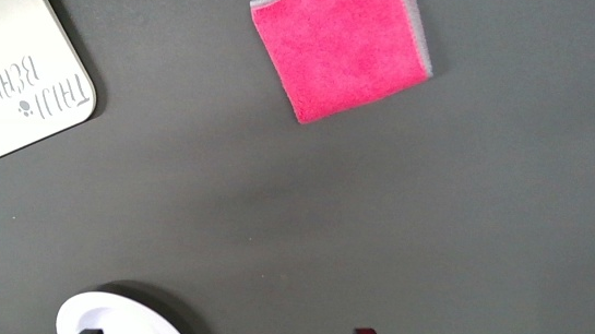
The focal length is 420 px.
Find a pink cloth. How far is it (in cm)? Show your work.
Pixel: (341, 34)
Opposite edges: (271, 57), (414, 0)
Size in pixels = sqrt((414 - 271)^2 + (57 - 0)^2) = 154 px
Real size ≈ 12.1 cm
Distance = focal length * real size / size in pixels = 420 * 12.1 / 154 = 33.0 cm
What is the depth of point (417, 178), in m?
0.40
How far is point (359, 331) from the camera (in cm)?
14.3
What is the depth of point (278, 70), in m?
0.37
